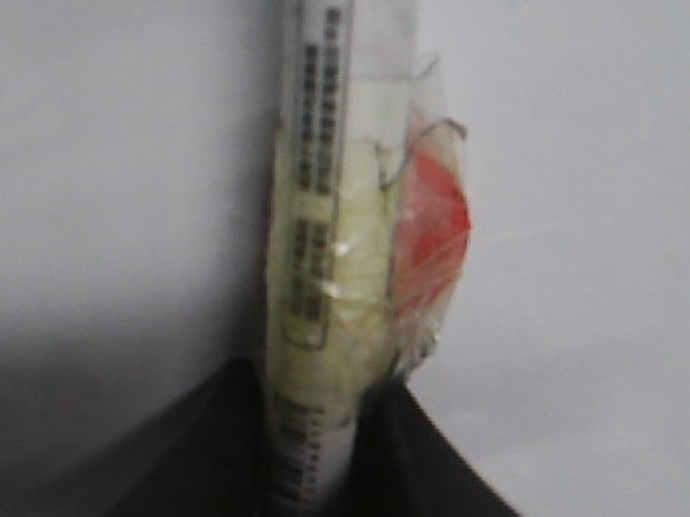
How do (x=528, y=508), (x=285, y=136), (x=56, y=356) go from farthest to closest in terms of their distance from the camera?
(x=528, y=508) → (x=56, y=356) → (x=285, y=136)

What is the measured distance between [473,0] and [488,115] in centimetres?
1.6

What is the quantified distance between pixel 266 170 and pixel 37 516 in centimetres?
6.9

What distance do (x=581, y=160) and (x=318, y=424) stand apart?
0.055 metres

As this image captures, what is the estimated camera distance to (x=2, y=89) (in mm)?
89

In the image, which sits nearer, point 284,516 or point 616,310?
point 284,516

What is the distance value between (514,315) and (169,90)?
6.5cm

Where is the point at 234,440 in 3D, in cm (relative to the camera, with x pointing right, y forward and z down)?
(-1.3, 8.9, 2.2)

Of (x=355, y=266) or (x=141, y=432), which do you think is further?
(x=141, y=432)

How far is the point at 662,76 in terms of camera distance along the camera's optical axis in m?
0.108

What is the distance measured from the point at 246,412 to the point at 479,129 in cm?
5.1

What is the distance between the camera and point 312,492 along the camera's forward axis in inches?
3.89

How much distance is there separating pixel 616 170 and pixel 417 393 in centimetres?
4.7

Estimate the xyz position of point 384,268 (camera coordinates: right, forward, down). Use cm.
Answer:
(0.5, 9.1, 0.1)

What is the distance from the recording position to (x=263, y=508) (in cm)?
10.3

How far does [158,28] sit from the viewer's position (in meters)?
0.090

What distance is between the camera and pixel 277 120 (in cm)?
9.9

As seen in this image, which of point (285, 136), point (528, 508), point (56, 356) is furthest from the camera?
point (528, 508)

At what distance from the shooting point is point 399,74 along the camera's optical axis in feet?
0.283

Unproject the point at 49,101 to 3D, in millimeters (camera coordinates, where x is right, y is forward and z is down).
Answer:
(-38, 91, -20)

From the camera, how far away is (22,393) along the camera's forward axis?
10.9 centimetres

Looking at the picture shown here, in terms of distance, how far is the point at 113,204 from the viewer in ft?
0.323
